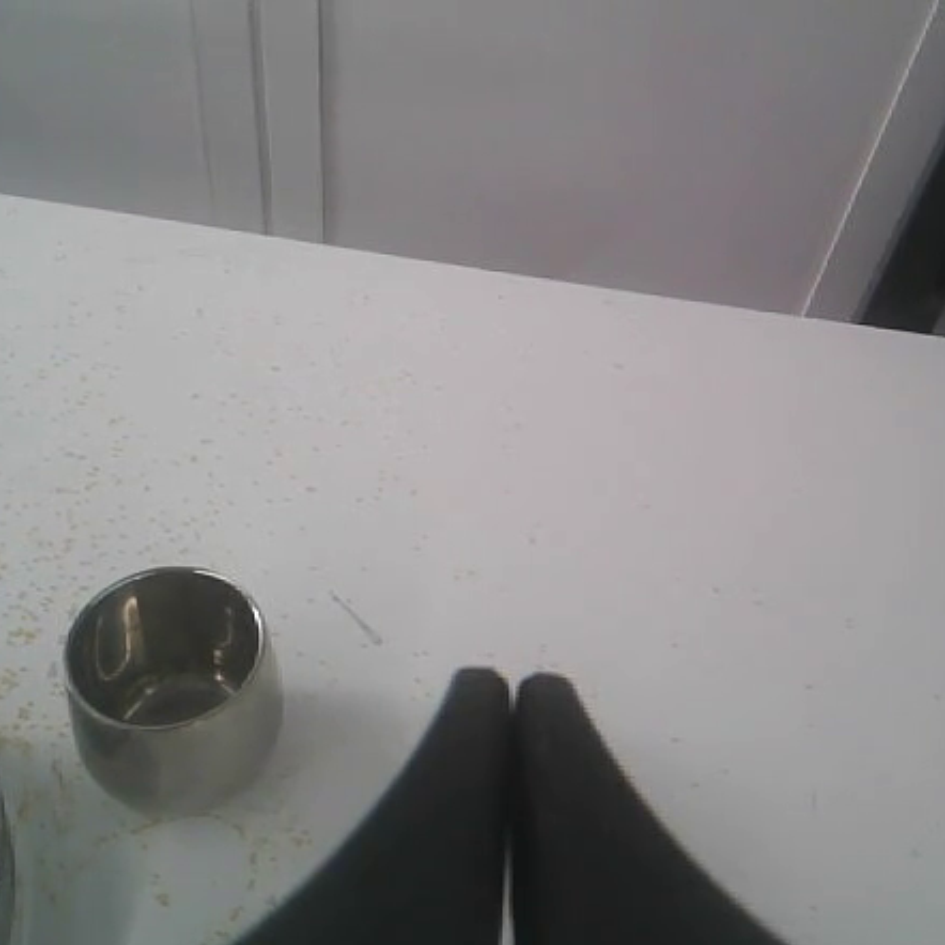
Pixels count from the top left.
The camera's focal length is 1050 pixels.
> 0.031 m: is the small steel cup near [169, 668] wider than that? (Y/N)
Y
> What's the depth of the small steel cup near [169, 668] in this frame in m?
0.417 m
